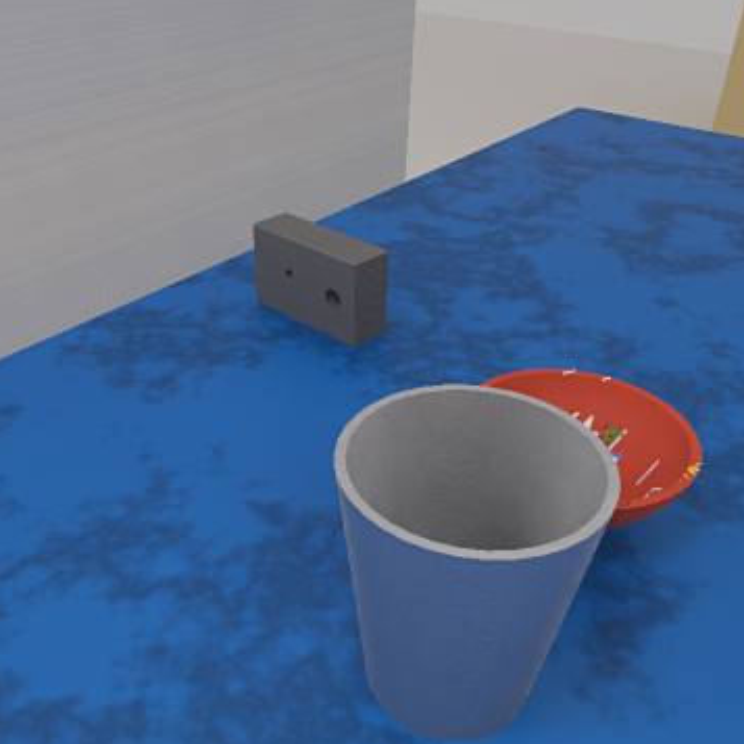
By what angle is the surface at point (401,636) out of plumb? 8°
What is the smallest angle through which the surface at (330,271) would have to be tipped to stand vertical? 0°
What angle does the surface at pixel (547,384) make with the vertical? 23°
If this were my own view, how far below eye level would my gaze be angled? 31°
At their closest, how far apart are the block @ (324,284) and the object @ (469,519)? 0.182 m
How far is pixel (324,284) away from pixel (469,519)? 0.209 m
